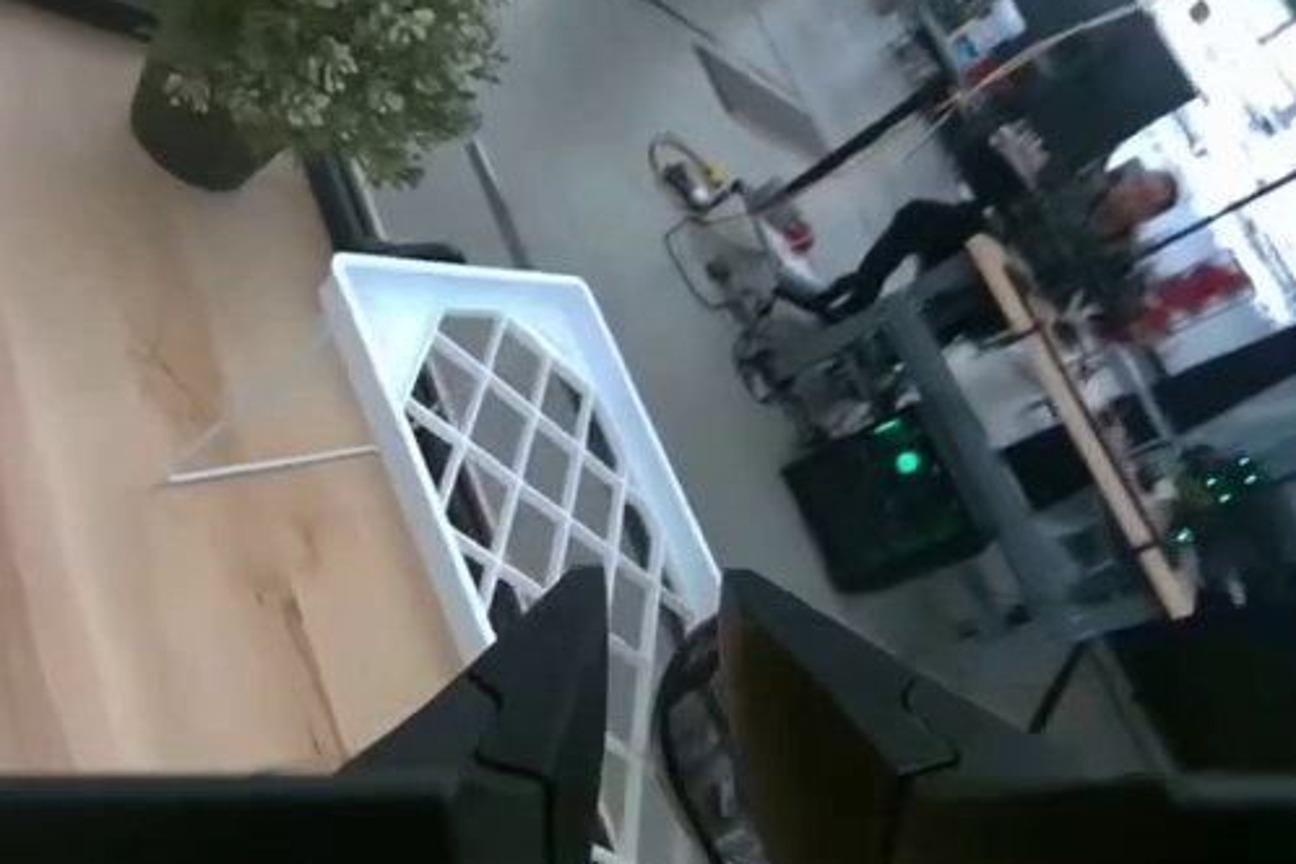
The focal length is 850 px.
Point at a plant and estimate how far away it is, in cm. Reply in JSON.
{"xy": [342, 66], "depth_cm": 32.9}
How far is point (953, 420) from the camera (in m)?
2.734
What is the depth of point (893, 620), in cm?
298.0
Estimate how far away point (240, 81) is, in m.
0.330
